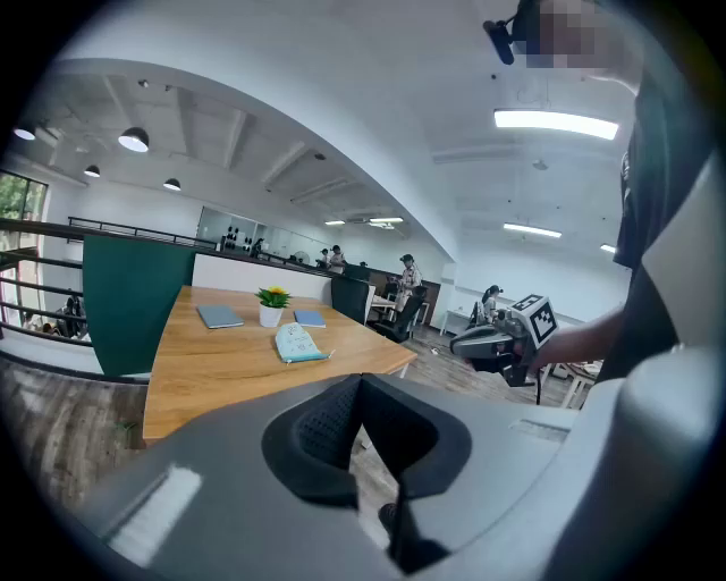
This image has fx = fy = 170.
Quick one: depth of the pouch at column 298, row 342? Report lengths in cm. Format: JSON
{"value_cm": 58.2}

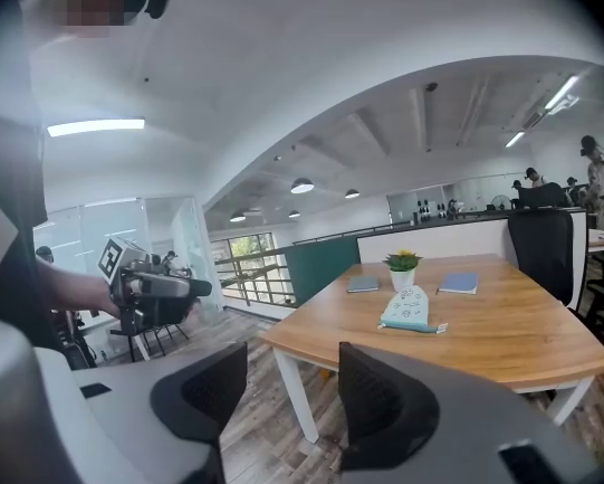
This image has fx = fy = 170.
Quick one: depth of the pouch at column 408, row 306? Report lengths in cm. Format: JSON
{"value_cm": 46.3}

